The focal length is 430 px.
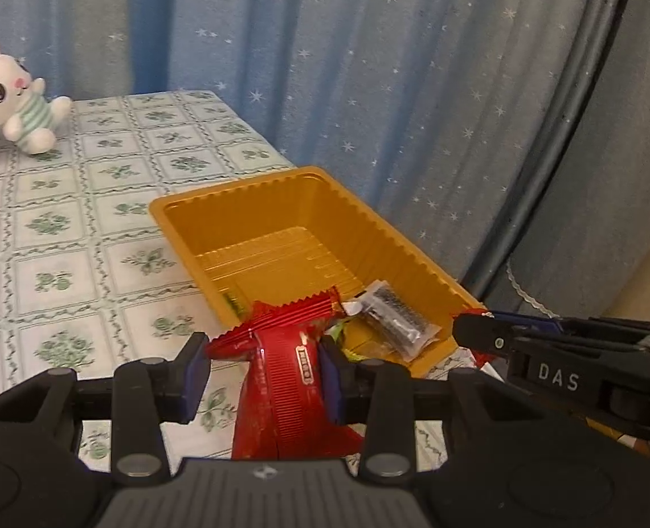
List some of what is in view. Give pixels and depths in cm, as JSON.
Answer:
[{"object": "orange tray", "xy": [185, 213], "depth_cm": 40.3}, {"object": "large red snack packet", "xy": [285, 393], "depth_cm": 12.8}, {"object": "white rabbit plush", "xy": [8, 108], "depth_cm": 42.0}]

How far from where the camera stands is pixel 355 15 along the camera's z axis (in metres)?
0.807

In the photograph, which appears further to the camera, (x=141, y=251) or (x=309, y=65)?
(x=309, y=65)

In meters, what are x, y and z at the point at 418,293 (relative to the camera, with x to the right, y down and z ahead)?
(0.094, 0.030, 0.418)

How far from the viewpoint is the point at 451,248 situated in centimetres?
138.7

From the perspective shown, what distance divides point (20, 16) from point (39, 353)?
70.4cm

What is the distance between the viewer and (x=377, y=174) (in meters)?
1.088

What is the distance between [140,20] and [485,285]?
1.283 metres

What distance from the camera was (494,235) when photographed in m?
1.331

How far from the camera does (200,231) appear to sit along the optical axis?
0.423 metres

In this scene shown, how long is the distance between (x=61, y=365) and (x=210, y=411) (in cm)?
13.1

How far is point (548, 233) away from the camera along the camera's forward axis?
113.6cm

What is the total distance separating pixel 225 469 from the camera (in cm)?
6.1

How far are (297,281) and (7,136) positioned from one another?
0.433m

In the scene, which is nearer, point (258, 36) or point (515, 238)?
point (258, 36)

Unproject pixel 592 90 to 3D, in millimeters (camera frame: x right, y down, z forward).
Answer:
(775, -463, 954)

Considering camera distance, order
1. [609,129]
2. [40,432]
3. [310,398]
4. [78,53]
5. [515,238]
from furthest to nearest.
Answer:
1. [515,238]
2. [609,129]
3. [78,53]
4. [310,398]
5. [40,432]

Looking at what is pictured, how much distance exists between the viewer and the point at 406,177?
49.05 inches
